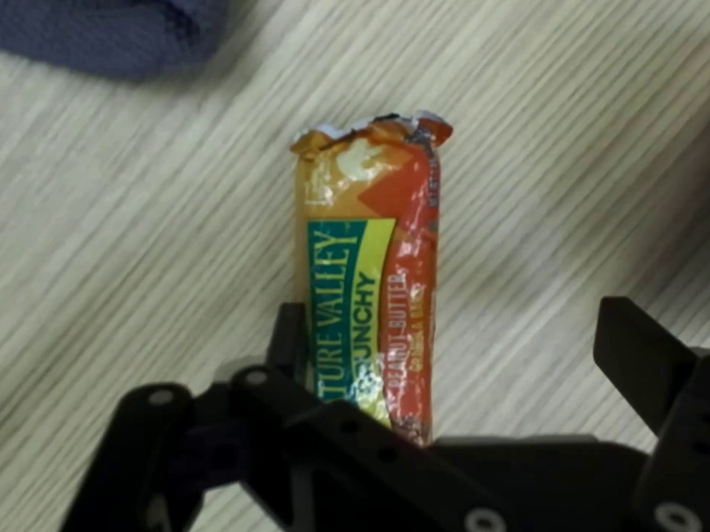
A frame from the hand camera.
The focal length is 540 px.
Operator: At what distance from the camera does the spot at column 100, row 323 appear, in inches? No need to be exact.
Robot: 7 in.
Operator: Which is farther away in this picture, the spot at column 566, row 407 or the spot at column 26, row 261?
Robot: The spot at column 566, row 407.
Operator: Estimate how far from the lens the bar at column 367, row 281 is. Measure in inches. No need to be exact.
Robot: 6 in.
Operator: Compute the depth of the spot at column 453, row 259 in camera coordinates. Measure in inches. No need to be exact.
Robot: 7 in.
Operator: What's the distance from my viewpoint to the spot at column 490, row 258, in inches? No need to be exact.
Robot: 7 in.
